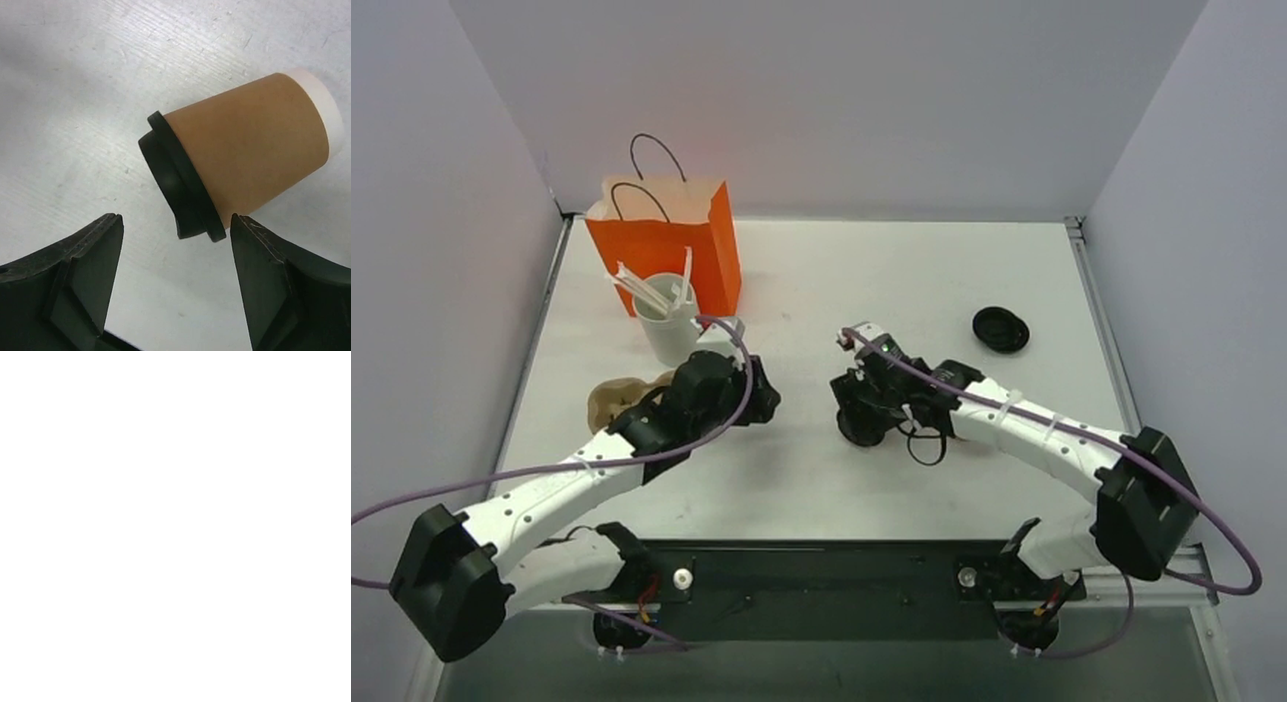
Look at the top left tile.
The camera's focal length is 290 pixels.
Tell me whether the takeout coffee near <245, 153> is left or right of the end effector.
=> right
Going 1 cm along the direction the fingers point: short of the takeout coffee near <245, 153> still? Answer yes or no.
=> yes
